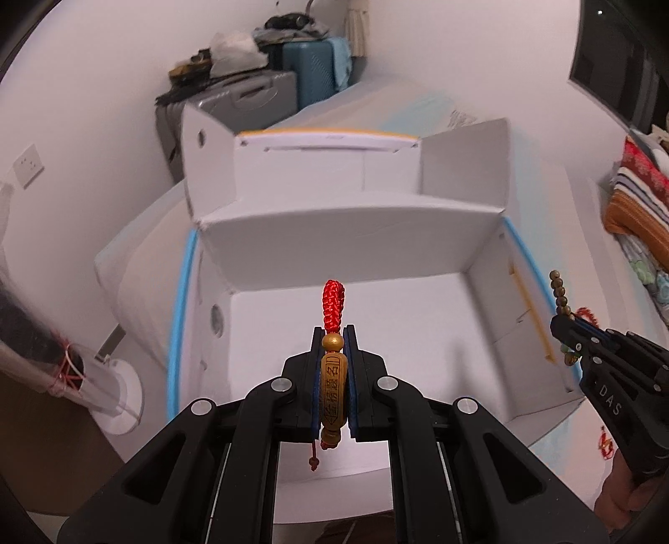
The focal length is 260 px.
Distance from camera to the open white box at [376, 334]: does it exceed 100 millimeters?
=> yes
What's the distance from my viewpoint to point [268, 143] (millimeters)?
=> about 384 millimeters
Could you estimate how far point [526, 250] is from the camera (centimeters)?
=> about 21.9 centimeters
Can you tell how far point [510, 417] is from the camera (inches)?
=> about 8.7 inches
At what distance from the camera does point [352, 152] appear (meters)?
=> about 0.414 meters
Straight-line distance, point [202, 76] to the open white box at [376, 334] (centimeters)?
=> about 81.7 centimeters
